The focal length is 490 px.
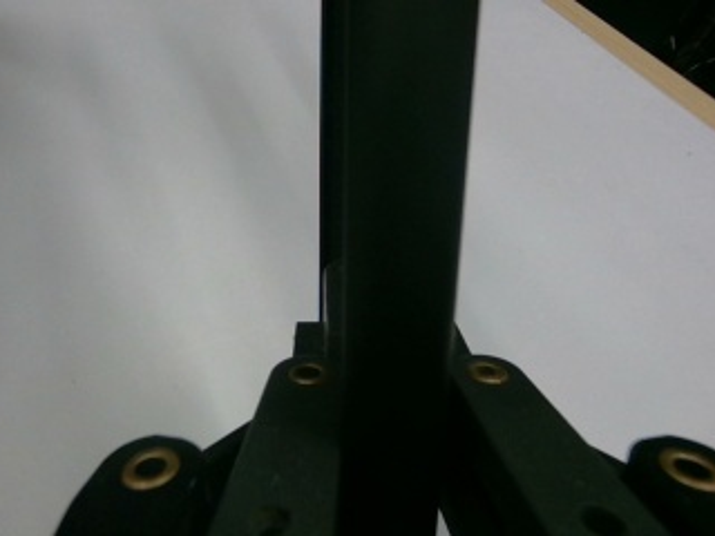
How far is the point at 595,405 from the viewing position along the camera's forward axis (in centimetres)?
20.9

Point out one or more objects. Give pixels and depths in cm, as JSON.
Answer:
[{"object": "slab", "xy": [398, 202], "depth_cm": 5.2}]

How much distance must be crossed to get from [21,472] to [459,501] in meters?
0.15

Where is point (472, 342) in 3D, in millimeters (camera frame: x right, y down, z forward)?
(50, 33, 215)

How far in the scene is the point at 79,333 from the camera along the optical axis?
179mm

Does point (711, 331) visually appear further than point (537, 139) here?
No

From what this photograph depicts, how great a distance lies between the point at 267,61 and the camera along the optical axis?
31.8 centimetres

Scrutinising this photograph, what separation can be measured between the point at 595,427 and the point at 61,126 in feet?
0.95

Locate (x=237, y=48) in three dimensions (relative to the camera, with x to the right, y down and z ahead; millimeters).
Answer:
(-81, -148, 321)

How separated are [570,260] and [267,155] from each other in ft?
0.56

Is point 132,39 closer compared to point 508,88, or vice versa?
point 132,39

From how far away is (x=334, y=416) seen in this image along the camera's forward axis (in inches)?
2.62

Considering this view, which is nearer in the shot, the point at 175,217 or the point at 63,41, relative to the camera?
the point at 175,217

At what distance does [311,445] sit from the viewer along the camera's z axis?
6.0 centimetres

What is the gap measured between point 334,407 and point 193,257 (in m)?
0.16

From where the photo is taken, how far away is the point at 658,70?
481 mm

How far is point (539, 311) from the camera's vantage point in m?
0.23

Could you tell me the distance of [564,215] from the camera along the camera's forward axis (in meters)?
0.28
